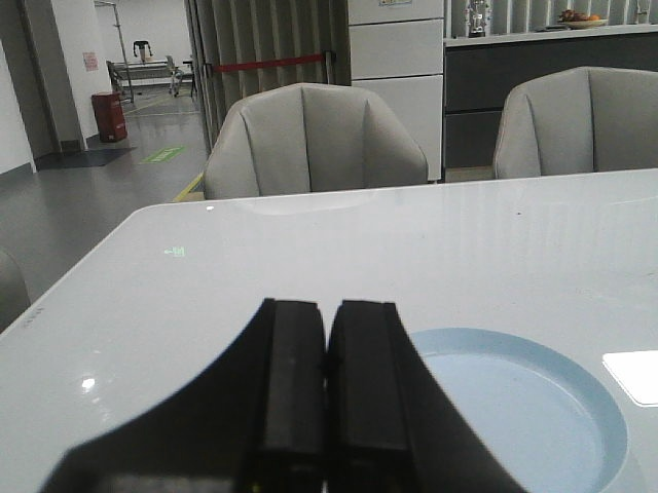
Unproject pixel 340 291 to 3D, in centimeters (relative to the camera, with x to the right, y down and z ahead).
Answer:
(1.2, 7.4, 55.5)

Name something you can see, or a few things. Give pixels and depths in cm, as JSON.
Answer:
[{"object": "plate", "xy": [524, 412], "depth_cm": 36.5}]

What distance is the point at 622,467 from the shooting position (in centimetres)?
30.8

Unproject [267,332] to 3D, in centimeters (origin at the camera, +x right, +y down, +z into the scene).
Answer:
(-1.2, 2.2, 10.0)

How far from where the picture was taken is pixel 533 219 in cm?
70.8

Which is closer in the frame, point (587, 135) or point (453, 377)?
point (453, 377)

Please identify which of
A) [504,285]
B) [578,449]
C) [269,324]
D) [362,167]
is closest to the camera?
[269,324]

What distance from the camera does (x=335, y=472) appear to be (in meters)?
0.075

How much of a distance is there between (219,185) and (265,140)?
6.39 inches

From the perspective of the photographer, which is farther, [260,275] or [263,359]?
[260,275]

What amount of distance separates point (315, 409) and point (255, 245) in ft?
2.054

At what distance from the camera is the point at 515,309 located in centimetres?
49.3

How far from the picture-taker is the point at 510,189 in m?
0.841

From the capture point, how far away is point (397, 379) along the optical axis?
0.285ft

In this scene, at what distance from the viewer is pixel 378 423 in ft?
0.249

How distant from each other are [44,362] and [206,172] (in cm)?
63.4

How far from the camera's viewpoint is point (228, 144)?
109.0 centimetres
